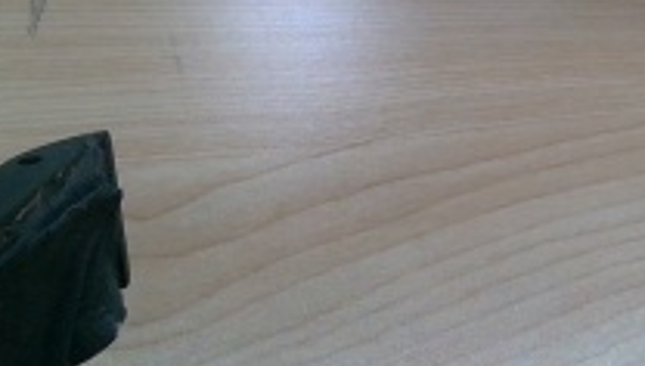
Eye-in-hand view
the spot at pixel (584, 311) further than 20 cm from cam No.
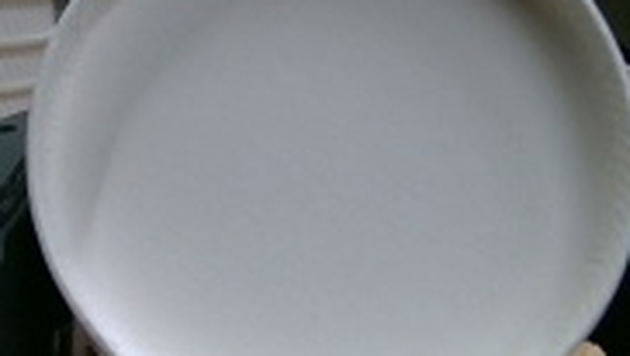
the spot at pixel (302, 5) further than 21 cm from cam No.
